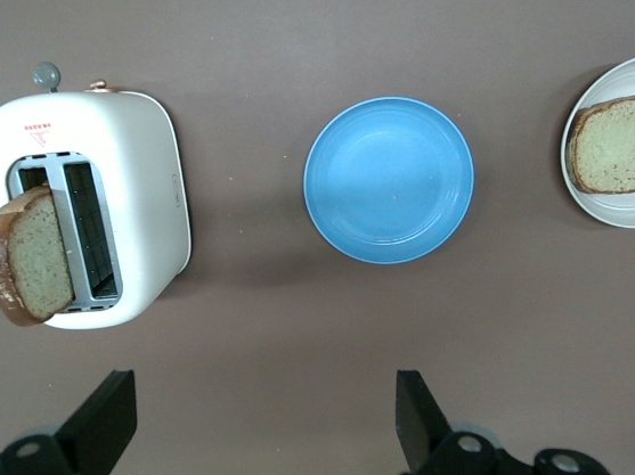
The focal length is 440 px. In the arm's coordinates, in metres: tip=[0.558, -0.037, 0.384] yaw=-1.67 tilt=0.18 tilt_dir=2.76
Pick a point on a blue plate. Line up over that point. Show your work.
Blue plate: at (389, 170)
Going straight down, the gripper lands at: (301, 184)
Gap right in the picture ≈ 0.105 m
Gap up in the picture ≈ 0.011 m
Picture right, in the arm's axes = (cos(yaw), sin(yaw)) = (cos(-1.67), sin(-1.67)) = (-0.099, -0.995)
Picture up, in the arm's axes = (-sin(yaw), cos(yaw)) = (0.995, -0.099)
Move = gap right × picture right + gap up × picture up = 0.105 × (-0.099, -0.995) + 0.011 × (0.995, -0.099) = (0.001, -0.106) m
Goal = tip + move = (0.558, -0.037) + (0.001, -0.106) = (0.559, -0.143) m
Distance to move = √(0.001² + (-0.106)²) = 0.106 m
Lined up before the move (within 0.02 m)? 0.106 ≥ 0.02, so no
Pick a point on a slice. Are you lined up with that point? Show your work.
Slice: at (24, 255)
Going straight down, the gripper lands at: (301, 184)
Gap right in the picture ≈ -0.216 m
Gap up in the picture ≈ -0.018 m
Picture right, in the arm's axes = (cos(yaw), sin(yaw)) = (cos(-1.67), sin(-1.67)) = (-0.099, -0.995)
Picture up, in the arm's axes = (-sin(yaw), cos(yaw)) = (0.995, -0.099)
Move = gap right × picture right + gap up × picture up = -0.216 × (-0.099, -0.995) + (-0.018) × (0.995, -0.099) = (0.003, 0.217) m
Goal = tip + move = (0.558, -0.037) + (0.003, 0.217) = (0.561, 0.180) m
Distance to move = √(0.003² + 0.217²) = 0.217 m
Lined up (within 0.02 m)? 0.217 ≥ 0.02, so no
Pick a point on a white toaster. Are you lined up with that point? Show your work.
White toaster: at (103, 145)
Going straight down, the gripper lands at: (301, 184)
Gap right in the picture ≈ -0.167 m
Gap up in the picture ≈ 0.064 m
Picture right, in the arm's axes = (cos(yaw), sin(yaw)) = (cos(-1.67), sin(-1.67)) = (-0.099, -0.995)
Picture up, in the arm's axes = (-sin(yaw), cos(yaw)) = (0.995, -0.099)
Move = gap right × picture right + gap up × picture up = -0.167 × (-0.099, -0.995) + 0.064 × (0.995, -0.099) = (0.080, 0.160) m
Goal = tip + move = (0.558, -0.037) + (0.080, 0.160) = (0.638, 0.123) m
Distance to move = √(0.080² + 0.160²) = 0.179 m
Lined up (within 0.02 m)? 0.179 ≥ 0.02, so no
